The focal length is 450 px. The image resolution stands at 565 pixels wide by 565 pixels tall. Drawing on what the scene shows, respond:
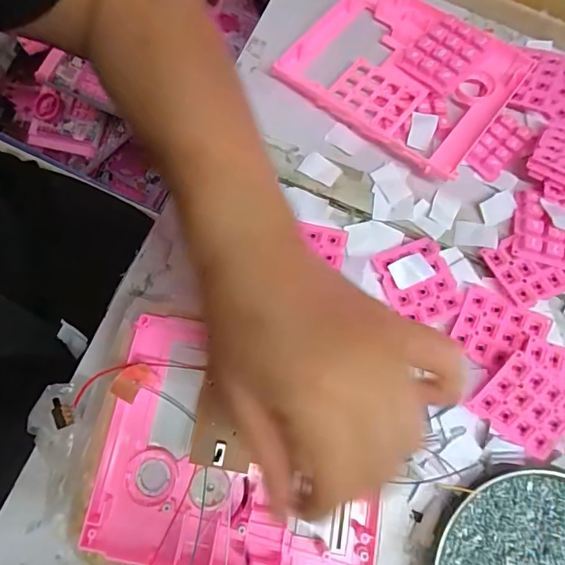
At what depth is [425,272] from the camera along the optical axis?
32.9 centimetres

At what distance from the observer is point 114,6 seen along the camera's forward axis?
242 mm

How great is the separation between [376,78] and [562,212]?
173mm

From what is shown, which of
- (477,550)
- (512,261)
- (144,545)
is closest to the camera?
(144,545)

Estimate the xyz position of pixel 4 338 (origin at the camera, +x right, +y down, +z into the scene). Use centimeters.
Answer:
(-21.9, 4.3, 35.4)

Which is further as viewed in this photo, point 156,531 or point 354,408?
point 156,531

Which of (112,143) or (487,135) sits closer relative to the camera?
(487,135)

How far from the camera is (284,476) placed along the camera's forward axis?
192mm

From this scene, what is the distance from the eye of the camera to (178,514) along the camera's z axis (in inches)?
10.59

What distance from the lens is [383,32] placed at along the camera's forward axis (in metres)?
0.377

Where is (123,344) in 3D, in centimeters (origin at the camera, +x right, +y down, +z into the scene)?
(-10.1, 3.9, 28.7)

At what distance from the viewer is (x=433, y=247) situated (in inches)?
13.12

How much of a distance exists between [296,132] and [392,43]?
117mm

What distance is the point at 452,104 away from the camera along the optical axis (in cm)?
35.1

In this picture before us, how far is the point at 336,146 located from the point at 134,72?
0.163m

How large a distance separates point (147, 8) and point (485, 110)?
0.250 m

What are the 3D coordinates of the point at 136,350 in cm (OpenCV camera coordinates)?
(-9.3, 4.3, 28.8)

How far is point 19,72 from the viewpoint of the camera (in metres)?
0.796

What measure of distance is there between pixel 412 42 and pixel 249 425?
330 mm

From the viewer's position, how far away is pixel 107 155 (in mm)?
705

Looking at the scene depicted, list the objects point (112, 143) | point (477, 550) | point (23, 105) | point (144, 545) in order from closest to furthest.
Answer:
point (144, 545), point (477, 550), point (112, 143), point (23, 105)

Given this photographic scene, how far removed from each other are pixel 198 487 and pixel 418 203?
24.5 centimetres

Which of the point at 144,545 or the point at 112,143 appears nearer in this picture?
the point at 144,545
